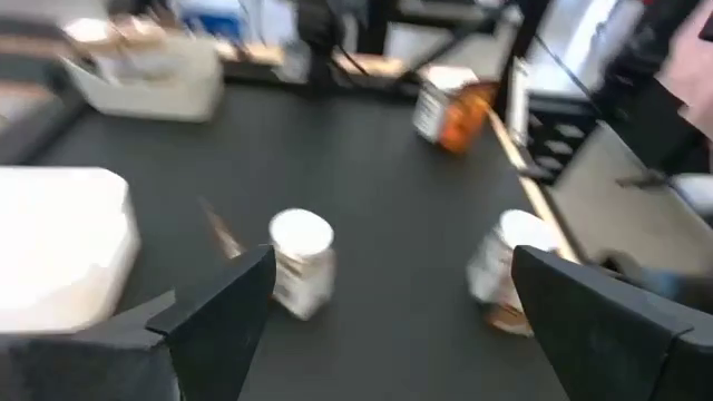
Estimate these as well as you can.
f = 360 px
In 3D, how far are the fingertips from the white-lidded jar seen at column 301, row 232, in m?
About 0.202 m.
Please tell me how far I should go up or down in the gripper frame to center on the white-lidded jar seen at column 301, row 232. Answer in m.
Down: 0.070 m.
